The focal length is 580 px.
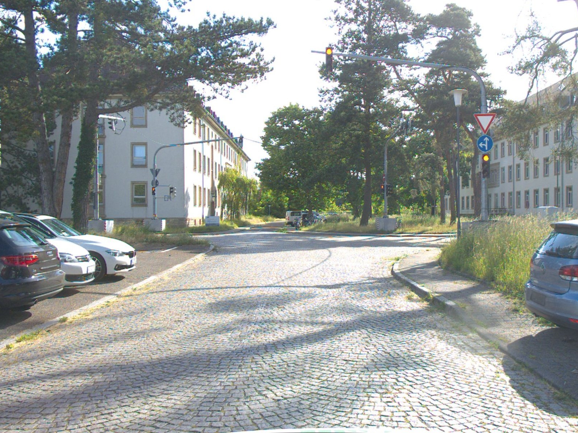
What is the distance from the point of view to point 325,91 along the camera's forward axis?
2000 inches

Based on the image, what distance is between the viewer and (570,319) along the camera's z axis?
21.4ft

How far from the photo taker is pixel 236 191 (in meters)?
74.3

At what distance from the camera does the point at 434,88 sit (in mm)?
42021

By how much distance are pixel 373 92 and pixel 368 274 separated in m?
33.3

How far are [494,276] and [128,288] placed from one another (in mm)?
7653

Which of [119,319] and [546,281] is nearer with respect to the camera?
[546,281]

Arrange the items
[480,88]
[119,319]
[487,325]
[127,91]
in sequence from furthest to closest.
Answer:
[480,88], [127,91], [119,319], [487,325]

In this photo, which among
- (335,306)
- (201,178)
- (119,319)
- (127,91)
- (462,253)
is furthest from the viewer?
(201,178)

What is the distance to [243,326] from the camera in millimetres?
8025

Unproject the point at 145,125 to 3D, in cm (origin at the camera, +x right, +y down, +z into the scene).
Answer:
(-1329, -810, 5473)

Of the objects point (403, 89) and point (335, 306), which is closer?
point (335, 306)

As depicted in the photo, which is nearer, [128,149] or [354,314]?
[354,314]

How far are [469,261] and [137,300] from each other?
7729mm

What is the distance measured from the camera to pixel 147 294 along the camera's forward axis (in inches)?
454

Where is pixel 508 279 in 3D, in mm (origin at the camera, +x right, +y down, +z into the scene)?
(4067, 1109, 10642)

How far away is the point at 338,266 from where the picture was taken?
55.5 feet

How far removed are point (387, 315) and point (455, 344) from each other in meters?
1.80

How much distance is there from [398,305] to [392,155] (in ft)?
121

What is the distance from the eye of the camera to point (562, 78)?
25.9m

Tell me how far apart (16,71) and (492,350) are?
64.0ft

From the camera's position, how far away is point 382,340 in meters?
6.95

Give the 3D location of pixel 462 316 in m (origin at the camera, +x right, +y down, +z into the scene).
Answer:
(2.57, 1.41, 8.52)
